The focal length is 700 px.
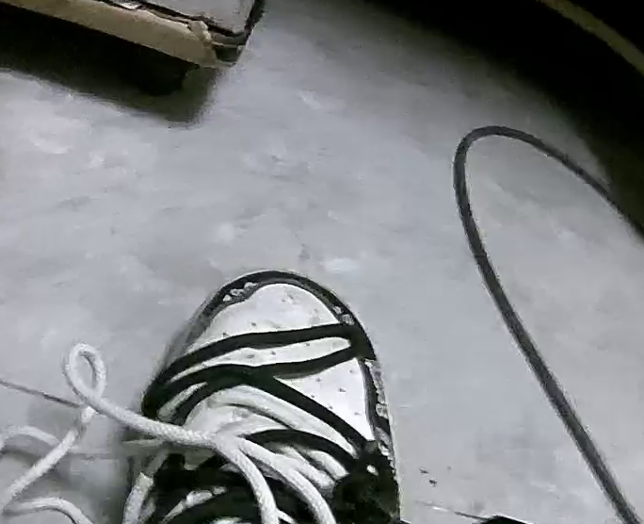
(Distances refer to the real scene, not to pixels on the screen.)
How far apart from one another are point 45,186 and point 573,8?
459 mm

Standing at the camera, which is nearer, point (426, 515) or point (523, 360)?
point (426, 515)

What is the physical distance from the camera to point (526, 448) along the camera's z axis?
1.189 feet

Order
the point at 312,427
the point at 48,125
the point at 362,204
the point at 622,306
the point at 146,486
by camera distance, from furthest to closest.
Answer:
1. the point at 622,306
2. the point at 362,204
3. the point at 48,125
4. the point at 312,427
5. the point at 146,486

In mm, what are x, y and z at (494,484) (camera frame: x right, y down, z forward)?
(88, 111, 336)

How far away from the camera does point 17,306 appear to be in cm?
29.3

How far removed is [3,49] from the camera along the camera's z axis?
401 mm

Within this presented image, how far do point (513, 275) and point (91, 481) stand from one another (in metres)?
0.305

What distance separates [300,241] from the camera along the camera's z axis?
392mm

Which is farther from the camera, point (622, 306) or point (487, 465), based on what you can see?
point (622, 306)

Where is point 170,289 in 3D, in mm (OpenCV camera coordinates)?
(-73, 12, 335)

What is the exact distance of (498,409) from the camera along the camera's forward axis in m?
0.372

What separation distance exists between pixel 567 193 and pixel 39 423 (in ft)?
1.510

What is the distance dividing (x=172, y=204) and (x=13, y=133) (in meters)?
0.100

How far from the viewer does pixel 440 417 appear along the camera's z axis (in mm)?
352

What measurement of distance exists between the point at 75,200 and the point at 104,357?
0.095 metres

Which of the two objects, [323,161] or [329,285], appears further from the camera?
[323,161]

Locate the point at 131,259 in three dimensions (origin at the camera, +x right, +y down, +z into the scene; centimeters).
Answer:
(-9.3, -0.3, 33.6)

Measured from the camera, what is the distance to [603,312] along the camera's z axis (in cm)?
48.0

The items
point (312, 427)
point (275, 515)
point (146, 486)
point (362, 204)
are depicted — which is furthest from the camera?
point (362, 204)

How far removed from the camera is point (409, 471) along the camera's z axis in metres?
0.319

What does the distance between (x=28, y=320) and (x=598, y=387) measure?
336 millimetres

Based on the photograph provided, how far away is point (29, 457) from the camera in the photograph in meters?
0.252
